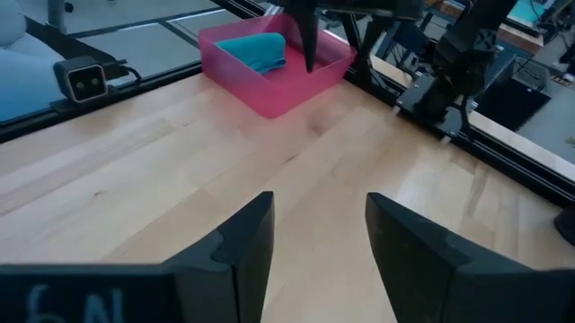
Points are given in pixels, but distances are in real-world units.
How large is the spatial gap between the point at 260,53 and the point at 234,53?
6.1cm

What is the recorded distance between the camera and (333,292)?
30.3cm

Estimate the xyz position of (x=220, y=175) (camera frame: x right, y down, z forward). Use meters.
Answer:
(-0.082, 0.016, 0.370)

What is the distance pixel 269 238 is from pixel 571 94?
153.24 inches

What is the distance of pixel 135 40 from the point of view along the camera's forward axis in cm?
190.5

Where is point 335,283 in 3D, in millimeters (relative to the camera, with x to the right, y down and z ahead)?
(54, 130, 311)

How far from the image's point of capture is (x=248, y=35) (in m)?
0.56

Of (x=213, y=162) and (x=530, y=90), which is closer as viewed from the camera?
(x=213, y=162)

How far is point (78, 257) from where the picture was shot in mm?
261

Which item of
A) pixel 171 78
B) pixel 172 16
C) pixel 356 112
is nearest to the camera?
pixel 171 78

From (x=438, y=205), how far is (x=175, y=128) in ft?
1.32

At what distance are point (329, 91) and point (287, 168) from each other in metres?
0.25

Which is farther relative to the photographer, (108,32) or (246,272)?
(108,32)

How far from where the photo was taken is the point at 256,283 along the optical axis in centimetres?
8.0

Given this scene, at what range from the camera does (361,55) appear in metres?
0.60

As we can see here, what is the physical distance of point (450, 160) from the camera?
52.9 cm

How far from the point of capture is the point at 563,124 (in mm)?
2393

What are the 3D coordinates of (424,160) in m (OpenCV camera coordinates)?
(0.244, -0.004, 0.509)

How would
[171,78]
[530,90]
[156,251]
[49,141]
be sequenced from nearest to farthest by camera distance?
[156,251] → [49,141] → [171,78] → [530,90]

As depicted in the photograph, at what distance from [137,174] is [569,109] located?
360.1 cm

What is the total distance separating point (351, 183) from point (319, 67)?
1.046 ft

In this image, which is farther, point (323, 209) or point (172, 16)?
point (172, 16)

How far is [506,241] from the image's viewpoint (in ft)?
1.38
